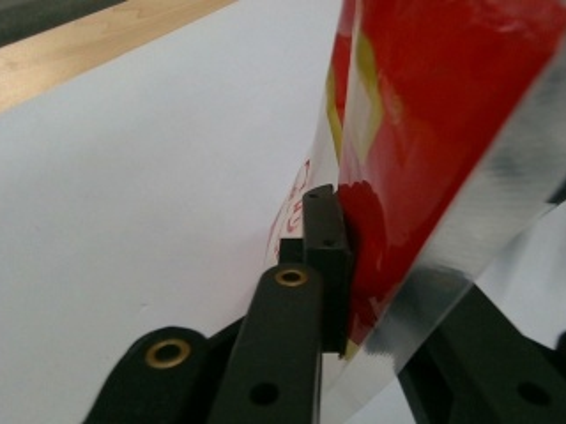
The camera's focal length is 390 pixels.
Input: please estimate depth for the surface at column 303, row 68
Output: 34.3 centimetres
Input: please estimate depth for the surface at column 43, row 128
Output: 25.9 centimetres
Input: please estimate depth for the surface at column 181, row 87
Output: 30.3 centimetres
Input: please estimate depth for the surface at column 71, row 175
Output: 24.5 centimetres
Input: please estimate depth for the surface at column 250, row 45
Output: 34.5 centimetres
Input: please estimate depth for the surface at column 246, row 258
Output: 23.8 centimetres
